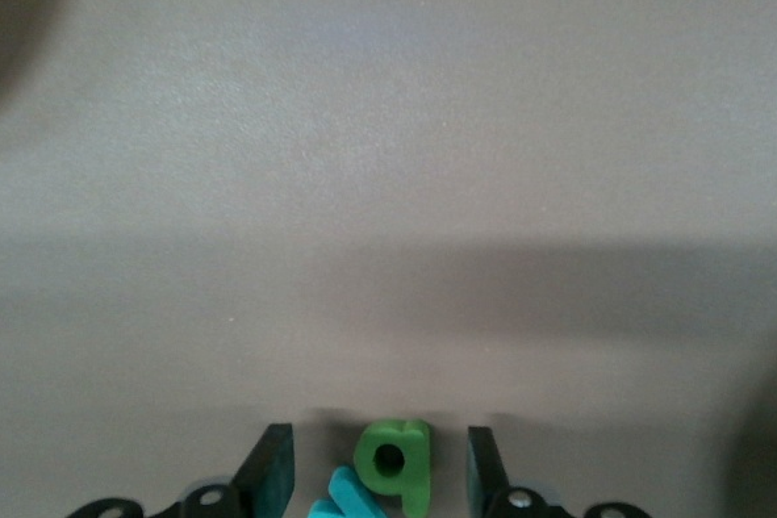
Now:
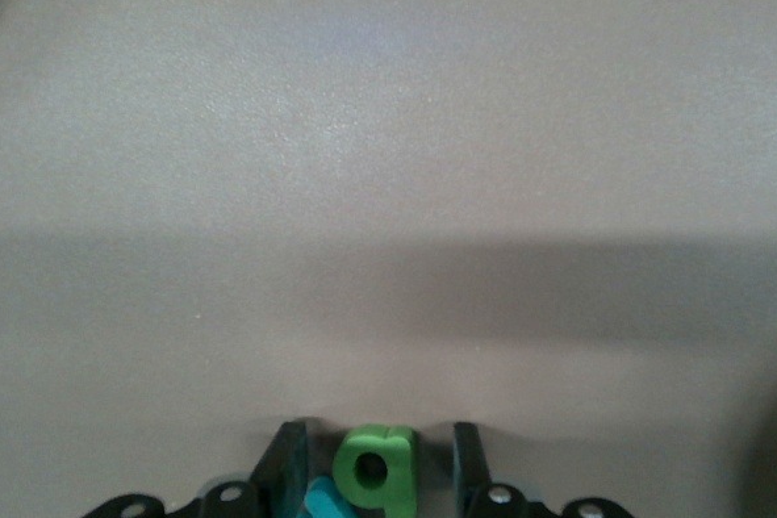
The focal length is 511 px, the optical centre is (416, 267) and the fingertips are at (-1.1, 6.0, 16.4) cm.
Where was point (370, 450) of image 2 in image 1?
[388, 441]
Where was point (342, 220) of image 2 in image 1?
[363, 231]
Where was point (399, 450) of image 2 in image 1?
[414, 442]
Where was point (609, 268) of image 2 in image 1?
[607, 276]
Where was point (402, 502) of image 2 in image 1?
[418, 490]
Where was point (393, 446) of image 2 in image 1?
[409, 438]
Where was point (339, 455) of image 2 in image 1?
[360, 445]
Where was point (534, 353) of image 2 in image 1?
[540, 353]
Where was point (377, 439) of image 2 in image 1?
[395, 432]
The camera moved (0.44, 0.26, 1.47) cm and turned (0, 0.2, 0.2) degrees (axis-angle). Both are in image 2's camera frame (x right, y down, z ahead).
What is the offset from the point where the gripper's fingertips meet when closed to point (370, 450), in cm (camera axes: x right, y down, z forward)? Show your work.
Same point in image 1: (388, 441)
Lens distortion: small
With the camera's turn undone = (388, 441) rotated by (0, -0.2, -0.2) degrees = (387, 441)
Shift in x = 387 − 370 = 17 px
Pixels from centre = 387 − 416 = -29 px
Depth = (focal length × move right − pixels from centre × move ahead) ÷ shift = (511 × 0.44 − (-29) × 1.47) ÷ 17 = (224.84 − (-42.63)) ÷ 17 = 267.47 ÷ 17 = 15.7 cm
Right of the camera = (x − centre x) × depth ÷ focal length = (370 − 416) × 15.7 ÷ 511 = -1.4 cm
Down from the camera = (y − centre y) × depth ÷ focal length = (450 − 267) × 15.7 ÷ 511 = 5.6 cm
Offset = (right, down, depth) − fingertips = (-1.4, 5.6, 15.7) − (-1.1, 6.0, 16.4) = (-0.3, -0.4, -0.7) cm
Between the fingers? yes
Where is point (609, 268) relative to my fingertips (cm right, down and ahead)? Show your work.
Same point in image 1: (607, 276)
Lens distortion: small
With the camera's turn undone = (607, 276) rotated by (0, -0.2, -0.2) degrees = (605, 275)
Shift in y = 275 − 268 = 7 px, too small to triangulate
Estimated depth ≈ 14.4 cm
Right of the camera = (x − centre x) × depth ÷ focal length = (609 − 416) × 14.4 ÷ 511 = 5.4 cm
Down from the camera = (y − centre y) × depth ÷ focal length = (268 − 267) × 14.4 ÷ 511 = 0.0 cm
Offset = (right, down, depth) − fingertips = (5.4, 0.0, 14.4) − (-1.1, 6.0, 16.4) = (6.5, -6.0, -2.0) cm
Between the fingers? no
